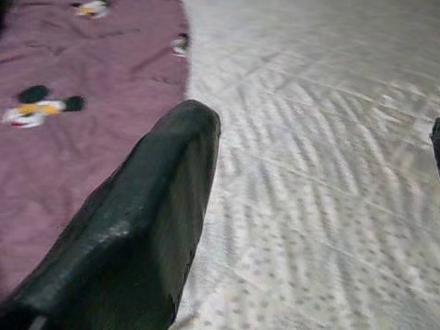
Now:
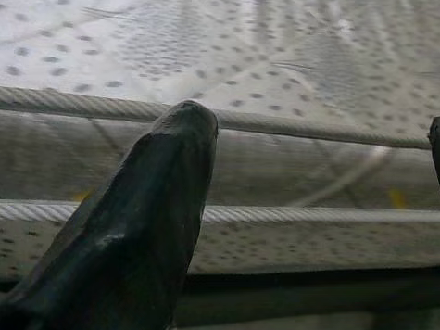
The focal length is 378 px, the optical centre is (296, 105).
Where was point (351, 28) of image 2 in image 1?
[421, 275]
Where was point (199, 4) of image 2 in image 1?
[308, 316]
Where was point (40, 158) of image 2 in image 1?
out of view
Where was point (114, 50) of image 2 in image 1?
out of view
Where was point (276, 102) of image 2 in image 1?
out of view
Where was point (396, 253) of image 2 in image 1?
out of view
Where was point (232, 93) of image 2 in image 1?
out of view
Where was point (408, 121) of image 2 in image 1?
out of view
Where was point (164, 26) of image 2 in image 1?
out of view
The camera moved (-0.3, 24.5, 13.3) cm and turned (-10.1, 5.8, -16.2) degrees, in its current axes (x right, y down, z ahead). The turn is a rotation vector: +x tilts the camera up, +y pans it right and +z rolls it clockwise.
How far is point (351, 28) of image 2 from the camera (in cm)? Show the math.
In image 1: (421, 275)
Lens distortion: small
Corrected for the turn = (421, 275) rotated by (10.1, -5.8, 16.2) degrees = (335, 218)
Parallax in y = 218 - 28 = 190 px
Pixels from centre = 218 - 105 = 113 px
Depth = (focal length · move down - pixels from centre · move ahead) / parallax = (378 · 24.5 - 113 · 13.3) / 190 = (9261 - 1502.9) / 190 = 7758.1 / 190 = 40.8 cm
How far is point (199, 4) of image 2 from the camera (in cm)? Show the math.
In image 1: (308, 316)
Lens distortion: small
Corrected for the turn = (308, 316) rotated by (10.1, -5.8, 16.2) degrees = (224, 228)
Parallax in y = 228 - 4 = 224 px
Pixels from centre = 228 - 105 = 123 px
Depth = (focal length · move down - pixels from centre · move ahead) / parallax = (378 · 24.5 - 123 · 13.3) / 224 = (9261 - 1635.9) / 224 = 7625.1 / 224 = 34.0 cm
